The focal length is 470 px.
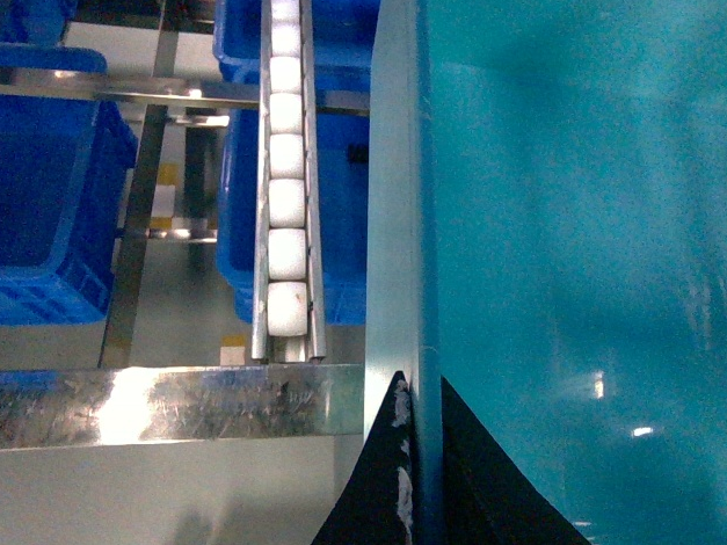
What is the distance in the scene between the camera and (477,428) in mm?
76

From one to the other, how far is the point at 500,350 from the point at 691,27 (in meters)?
0.172

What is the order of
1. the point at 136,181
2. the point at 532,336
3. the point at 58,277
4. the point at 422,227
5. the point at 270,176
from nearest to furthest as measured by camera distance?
the point at 422,227 < the point at 532,336 < the point at 270,176 < the point at 58,277 < the point at 136,181

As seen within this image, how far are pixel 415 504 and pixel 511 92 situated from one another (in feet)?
0.697

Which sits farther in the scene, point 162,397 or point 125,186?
point 125,186

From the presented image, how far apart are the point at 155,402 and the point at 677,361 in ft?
0.798

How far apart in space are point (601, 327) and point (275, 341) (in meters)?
0.162

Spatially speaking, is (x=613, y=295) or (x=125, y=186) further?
(x=125, y=186)

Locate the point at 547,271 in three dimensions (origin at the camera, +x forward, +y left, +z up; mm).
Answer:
(211, -83, 0)

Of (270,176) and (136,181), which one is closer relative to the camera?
(270,176)

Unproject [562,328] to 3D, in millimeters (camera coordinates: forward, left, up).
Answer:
(205, -88, -25)

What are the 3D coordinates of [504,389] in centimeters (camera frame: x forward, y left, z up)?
(19.1, -5.8, -4.8)

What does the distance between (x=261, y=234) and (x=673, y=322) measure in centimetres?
21.8

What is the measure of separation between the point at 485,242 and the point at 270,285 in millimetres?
116

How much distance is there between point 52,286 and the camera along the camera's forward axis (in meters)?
0.512

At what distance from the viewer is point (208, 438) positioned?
0.216 m

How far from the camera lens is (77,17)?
0.854m

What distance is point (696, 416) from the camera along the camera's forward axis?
207mm

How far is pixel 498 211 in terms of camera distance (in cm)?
21.4

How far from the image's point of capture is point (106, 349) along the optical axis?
1.827ft

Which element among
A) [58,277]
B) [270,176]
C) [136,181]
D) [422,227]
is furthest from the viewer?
[136,181]

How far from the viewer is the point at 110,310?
1.909ft

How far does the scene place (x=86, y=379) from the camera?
0.722 feet
